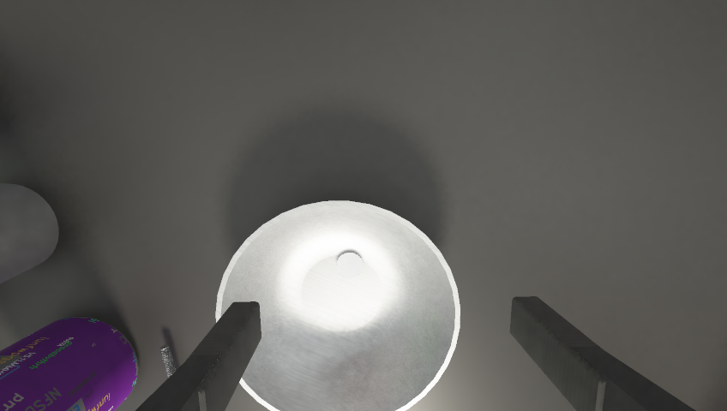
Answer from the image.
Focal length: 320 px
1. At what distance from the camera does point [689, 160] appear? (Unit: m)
Roughly 0.222 m from the viewpoint.
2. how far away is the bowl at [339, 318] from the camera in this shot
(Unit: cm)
It's 22.8 cm away.
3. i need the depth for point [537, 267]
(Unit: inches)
About 9.1 in from the camera.
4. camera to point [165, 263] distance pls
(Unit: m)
About 0.223 m.
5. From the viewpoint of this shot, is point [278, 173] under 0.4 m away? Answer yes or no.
yes
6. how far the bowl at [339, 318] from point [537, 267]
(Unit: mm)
That's roughly 146 mm.
